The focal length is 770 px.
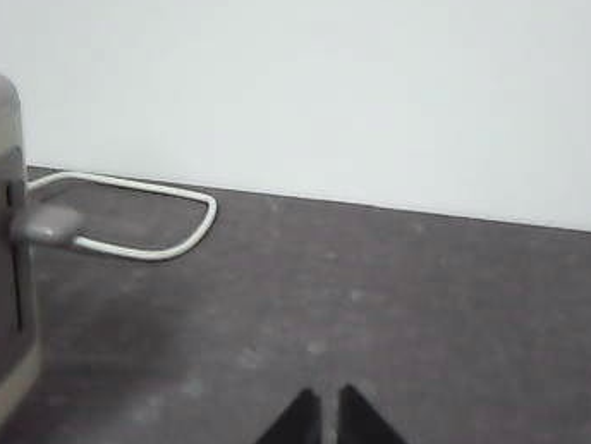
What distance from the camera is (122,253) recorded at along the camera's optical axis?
62.4 centimetres

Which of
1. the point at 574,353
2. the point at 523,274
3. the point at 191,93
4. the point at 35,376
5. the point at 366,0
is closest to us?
the point at 35,376

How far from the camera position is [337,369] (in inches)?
19.20

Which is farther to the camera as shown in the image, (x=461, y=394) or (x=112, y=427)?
(x=461, y=394)

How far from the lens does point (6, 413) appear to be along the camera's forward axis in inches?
15.18

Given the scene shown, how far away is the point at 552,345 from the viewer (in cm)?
53.1

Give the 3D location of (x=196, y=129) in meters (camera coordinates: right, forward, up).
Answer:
(-0.097, 0.765, 0.090)

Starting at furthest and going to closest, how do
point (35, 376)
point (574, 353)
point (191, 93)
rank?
point (191, 93), point (574, 353), point (35, 376)

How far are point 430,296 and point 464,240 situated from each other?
0.128 metres

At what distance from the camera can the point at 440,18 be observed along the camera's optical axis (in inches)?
26.78

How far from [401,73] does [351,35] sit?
2.24 inches

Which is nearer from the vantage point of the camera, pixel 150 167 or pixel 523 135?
pixel 523 135

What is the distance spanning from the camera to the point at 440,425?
0.439m

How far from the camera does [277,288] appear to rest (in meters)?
0.589

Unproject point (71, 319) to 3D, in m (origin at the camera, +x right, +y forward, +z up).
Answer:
(-0.151, 0.528, -0.065)

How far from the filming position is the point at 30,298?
397mm

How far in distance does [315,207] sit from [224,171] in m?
0.101

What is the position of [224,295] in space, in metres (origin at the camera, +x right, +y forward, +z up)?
(-0.052, 0.572, -0.054)

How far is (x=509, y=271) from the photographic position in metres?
0.639

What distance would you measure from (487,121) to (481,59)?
0.188 ft

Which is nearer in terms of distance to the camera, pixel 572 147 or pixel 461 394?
pixel 461 394

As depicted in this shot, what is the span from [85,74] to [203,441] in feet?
1.518

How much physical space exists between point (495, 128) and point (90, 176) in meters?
0.402
